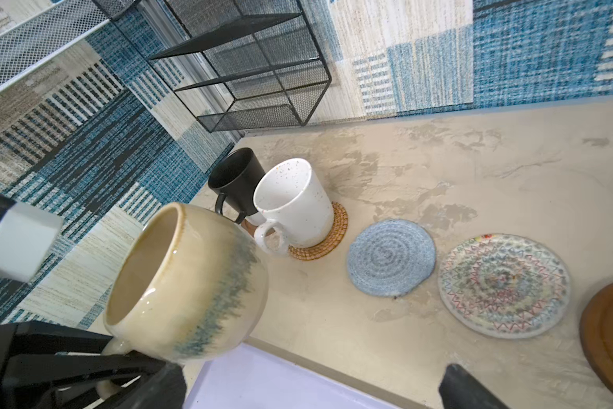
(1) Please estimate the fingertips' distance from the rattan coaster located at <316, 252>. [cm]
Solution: ~30 cm.
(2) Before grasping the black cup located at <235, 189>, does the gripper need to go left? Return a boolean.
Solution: True
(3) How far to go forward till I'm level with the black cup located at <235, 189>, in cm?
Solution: ~33 cm.
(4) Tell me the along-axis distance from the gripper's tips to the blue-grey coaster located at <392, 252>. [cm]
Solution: ~22 cm.
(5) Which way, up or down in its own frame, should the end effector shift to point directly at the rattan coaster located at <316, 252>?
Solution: Down.
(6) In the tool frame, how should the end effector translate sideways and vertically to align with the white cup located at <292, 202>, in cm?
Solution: Left 2 cm / down 3 cm.
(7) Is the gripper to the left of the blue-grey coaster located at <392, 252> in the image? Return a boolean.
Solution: True
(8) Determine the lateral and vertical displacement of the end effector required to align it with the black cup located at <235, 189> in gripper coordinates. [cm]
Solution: Left 11 cm / down 4 cm.
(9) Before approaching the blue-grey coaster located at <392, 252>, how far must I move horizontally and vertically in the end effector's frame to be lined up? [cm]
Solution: Right 10 cm / down 8 cm.
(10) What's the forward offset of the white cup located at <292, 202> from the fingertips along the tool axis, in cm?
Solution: ~24 cm.
